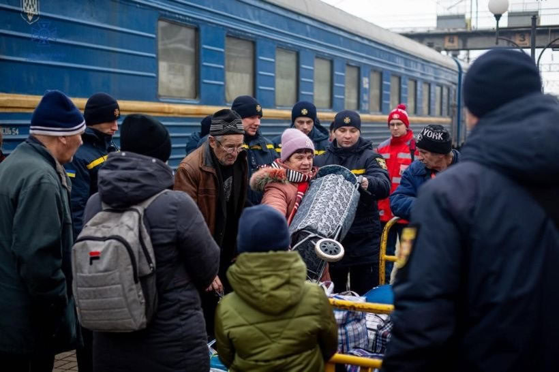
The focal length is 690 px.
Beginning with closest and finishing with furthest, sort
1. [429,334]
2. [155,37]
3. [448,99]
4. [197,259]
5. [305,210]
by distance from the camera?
1. [429,334]
2. [197,259]
3. [305,210]
4. [155,37]
5. [448,99]

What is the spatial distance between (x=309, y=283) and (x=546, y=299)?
3.44 ft

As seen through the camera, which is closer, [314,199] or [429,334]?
[429,334]

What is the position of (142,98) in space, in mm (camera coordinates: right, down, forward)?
(-1379, -884, 6957)

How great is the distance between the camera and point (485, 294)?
6.17ft

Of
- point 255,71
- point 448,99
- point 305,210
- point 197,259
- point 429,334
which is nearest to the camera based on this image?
point 429,334

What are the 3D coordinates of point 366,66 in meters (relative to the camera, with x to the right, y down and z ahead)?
(1.68, -2.31, 13.30)

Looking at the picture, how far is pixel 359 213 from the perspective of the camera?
5219mm

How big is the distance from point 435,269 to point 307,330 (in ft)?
2.91

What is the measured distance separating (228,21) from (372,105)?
242 inches

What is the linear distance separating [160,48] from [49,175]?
4298 millimetres

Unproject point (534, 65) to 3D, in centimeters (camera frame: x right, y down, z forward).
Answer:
(76, -36, 204)

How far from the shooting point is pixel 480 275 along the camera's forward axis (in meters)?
1.88

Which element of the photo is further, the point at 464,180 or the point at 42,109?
the point at 42,109

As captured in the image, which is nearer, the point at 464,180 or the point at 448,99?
the point at 464,180

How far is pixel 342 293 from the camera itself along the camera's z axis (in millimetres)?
3783

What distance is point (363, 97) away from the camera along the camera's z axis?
1309 centimetres

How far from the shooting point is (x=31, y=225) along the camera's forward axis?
3082mm

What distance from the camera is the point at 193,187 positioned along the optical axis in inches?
168

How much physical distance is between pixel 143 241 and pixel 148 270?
0.12 metres

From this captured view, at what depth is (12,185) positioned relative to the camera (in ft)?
10.4

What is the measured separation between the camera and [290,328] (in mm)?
2645

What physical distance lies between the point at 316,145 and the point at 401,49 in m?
8.75
